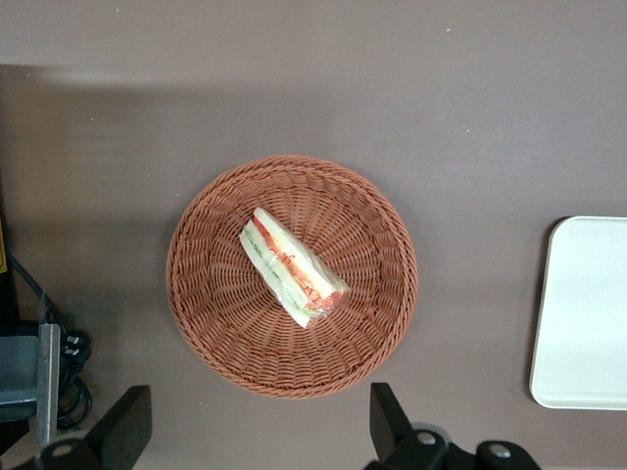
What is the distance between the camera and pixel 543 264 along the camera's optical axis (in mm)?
495

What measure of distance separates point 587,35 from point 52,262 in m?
0.725

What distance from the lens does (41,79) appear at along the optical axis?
0.461 m

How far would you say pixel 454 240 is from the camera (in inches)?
19.30

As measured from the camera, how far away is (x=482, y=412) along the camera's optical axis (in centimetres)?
52.8

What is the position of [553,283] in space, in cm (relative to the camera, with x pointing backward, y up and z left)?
(-49.5, -5.7, -31.0)

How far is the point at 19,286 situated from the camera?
19.75 inches

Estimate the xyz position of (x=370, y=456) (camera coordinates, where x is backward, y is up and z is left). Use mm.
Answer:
(-539, -310, -78)

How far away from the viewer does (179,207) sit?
48.4 centimetres

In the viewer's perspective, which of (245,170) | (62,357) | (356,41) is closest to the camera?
(245,170)

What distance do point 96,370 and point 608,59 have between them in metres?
0.768

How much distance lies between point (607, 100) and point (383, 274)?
1.137 ft

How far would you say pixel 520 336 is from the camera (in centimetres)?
51.0

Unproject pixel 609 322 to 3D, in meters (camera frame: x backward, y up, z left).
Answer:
(-0.505, -0.111, -0.393)

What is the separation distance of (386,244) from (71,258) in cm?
40.8

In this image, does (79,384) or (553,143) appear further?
(79,384)

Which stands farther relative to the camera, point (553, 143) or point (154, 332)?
point (154, 332)

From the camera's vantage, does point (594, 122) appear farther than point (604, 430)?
No

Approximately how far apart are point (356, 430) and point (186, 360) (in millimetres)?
255

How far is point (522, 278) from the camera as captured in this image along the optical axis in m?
0.498

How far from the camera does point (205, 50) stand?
455 millimetres

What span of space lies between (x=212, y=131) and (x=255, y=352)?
28.7cm

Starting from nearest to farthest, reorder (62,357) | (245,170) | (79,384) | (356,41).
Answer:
(245,170) < (356,41) < (62,357) < (79,384)
